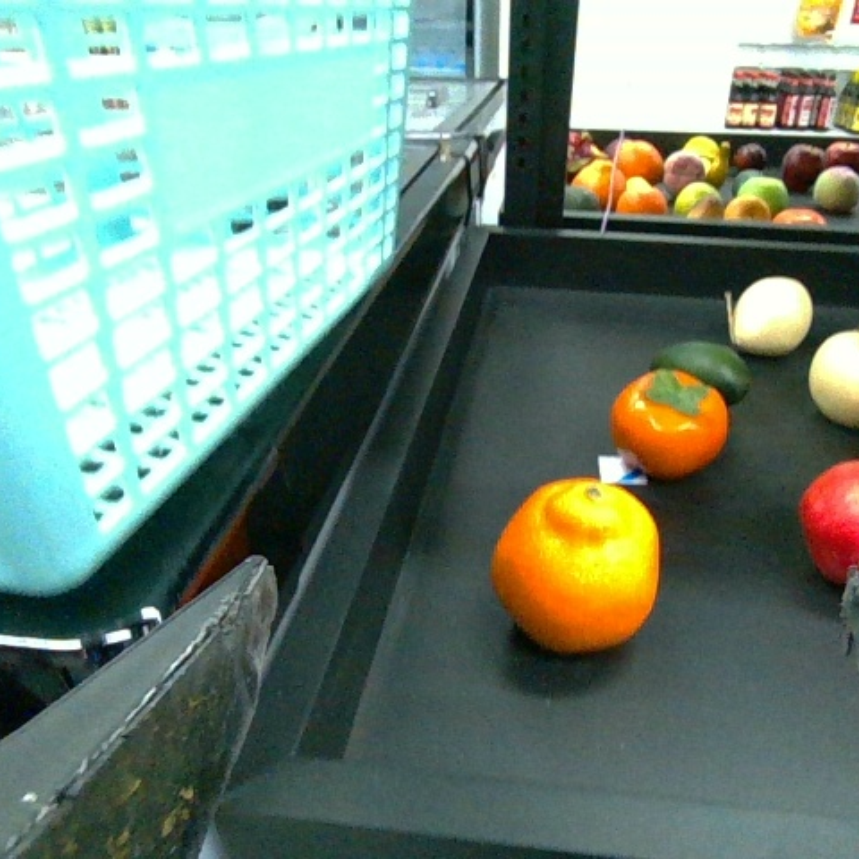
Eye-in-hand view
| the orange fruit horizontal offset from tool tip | 0.04 m right |
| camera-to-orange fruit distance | 0.39 m |
